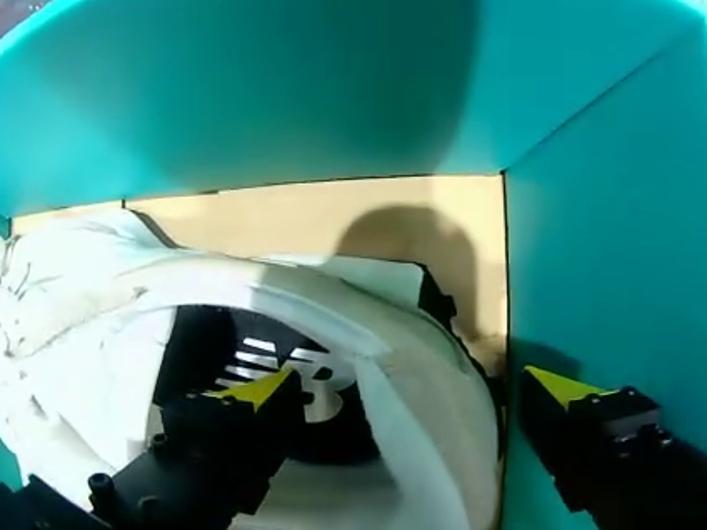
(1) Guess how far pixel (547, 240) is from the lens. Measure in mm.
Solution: 121 mm, roughly.
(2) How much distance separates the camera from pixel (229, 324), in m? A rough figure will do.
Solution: Approximately 0.13 m.
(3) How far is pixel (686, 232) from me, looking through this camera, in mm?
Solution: Estimated at 51 mm.
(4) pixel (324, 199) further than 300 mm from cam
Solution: no
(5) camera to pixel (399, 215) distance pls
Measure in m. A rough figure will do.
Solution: 0.16 m, roughly.
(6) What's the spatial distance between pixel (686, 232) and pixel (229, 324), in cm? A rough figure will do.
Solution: They're about 14 cm apart.
